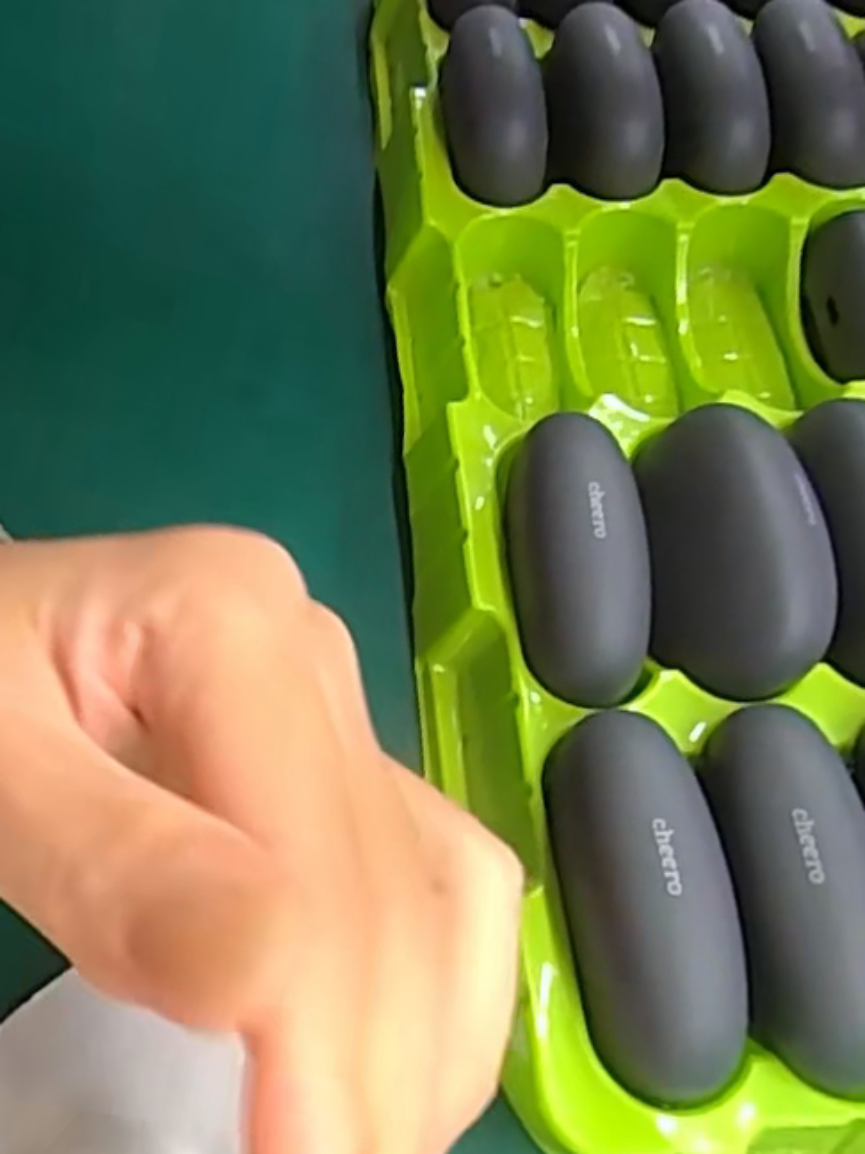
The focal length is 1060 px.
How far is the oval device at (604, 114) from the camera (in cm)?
29.4
